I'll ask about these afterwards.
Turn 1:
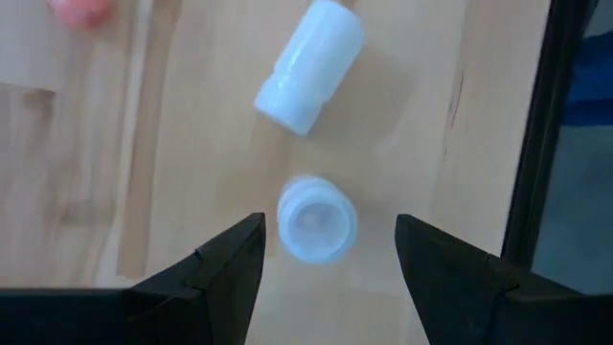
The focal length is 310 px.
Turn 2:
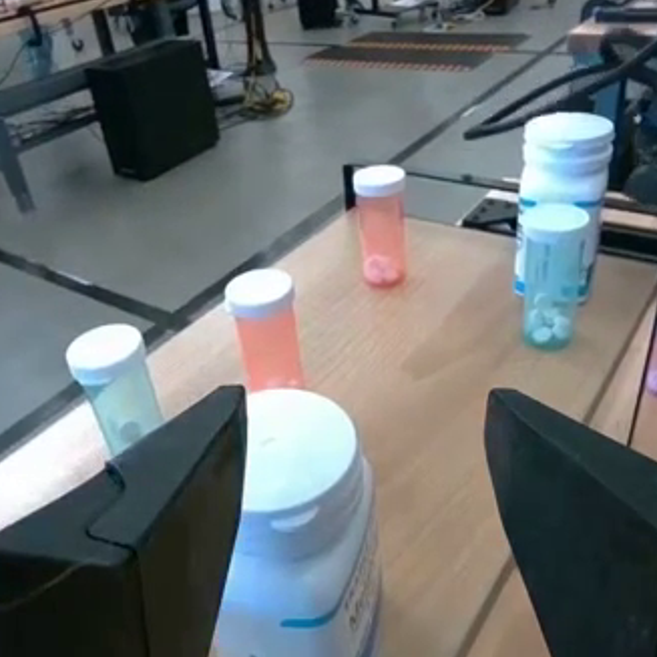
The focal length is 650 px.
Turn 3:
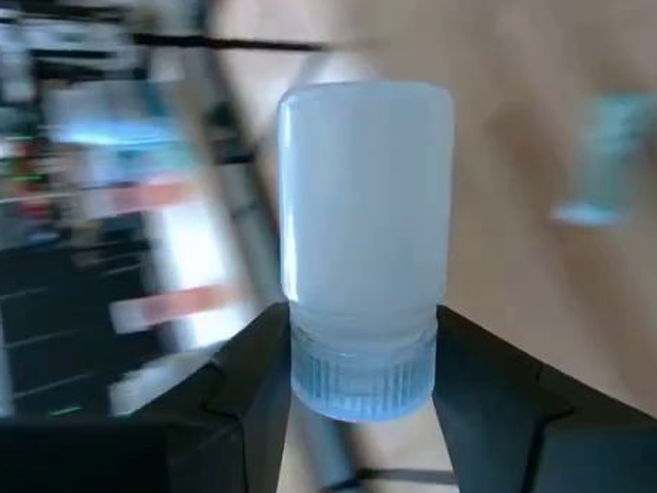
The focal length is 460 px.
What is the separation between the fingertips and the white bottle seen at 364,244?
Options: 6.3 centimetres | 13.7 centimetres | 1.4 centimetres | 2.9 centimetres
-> 2.9 centimetres
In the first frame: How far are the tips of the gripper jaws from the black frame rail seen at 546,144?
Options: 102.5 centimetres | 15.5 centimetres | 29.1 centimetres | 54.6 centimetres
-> 15.5 centimetres
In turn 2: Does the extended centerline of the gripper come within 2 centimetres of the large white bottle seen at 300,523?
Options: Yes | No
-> No
